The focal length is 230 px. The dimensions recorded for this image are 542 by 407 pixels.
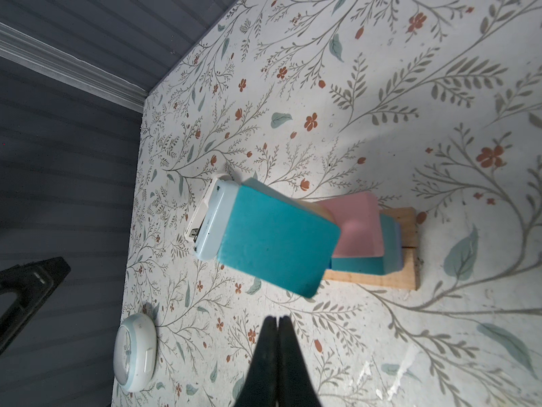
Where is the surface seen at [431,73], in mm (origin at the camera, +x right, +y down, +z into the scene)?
(117, -89, 160)

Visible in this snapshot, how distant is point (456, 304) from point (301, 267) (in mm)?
121

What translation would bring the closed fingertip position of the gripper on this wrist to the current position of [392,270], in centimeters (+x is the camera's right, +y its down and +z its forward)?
(6.7, -1.3, 3.2)

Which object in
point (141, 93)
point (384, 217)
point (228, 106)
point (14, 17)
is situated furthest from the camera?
point (141, 93)

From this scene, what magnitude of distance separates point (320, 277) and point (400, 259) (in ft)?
0.287

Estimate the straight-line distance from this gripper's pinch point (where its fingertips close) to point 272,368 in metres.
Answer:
0.029

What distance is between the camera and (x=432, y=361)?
142 mm

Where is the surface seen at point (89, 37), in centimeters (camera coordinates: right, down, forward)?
(-37.7, -32.4, 48.2)

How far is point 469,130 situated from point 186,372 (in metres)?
0.404

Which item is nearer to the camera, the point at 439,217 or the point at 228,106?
the point at 439,217

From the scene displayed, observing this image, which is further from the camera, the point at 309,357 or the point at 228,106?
the point at 228,106

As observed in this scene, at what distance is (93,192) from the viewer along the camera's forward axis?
1.863 ft

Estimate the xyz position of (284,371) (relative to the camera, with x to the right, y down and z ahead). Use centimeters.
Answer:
(0.4, 4.5, 6.5)

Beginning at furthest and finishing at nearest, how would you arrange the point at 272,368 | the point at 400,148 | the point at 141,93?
1. the point at 141,93
2. the point at 400,148
3. the point at 272,368

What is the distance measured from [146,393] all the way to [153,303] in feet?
0.436

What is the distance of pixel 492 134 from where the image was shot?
134mm

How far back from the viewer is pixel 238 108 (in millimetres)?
317

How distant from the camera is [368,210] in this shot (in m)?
0.108

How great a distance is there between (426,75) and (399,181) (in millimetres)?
75

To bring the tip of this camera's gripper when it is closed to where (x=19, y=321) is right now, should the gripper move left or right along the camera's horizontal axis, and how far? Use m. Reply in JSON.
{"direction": "left", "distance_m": 0.149}

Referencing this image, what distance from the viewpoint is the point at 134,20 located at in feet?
1.450

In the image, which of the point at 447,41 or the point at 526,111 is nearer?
the point at 526,111

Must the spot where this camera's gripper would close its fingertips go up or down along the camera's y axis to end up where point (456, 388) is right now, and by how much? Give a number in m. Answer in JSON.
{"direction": "down", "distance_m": 0.054}

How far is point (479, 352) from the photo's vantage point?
128 millimetres

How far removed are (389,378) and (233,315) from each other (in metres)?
0.172

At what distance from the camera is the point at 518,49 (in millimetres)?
130

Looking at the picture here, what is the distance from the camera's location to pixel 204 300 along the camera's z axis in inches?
12.45
